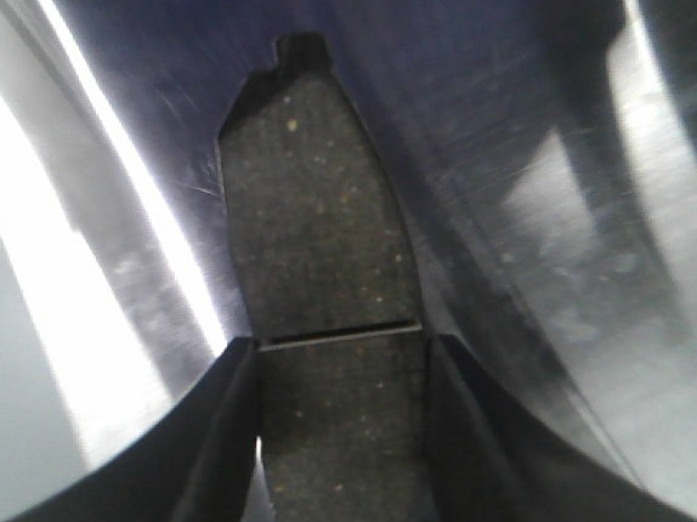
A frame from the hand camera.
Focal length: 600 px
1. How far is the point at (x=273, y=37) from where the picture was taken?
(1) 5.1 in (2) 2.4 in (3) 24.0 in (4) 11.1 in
4
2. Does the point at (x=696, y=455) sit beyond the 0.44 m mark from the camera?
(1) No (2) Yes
1
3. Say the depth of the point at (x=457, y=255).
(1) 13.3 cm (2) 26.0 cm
2
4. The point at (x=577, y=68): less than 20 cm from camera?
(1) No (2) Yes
1
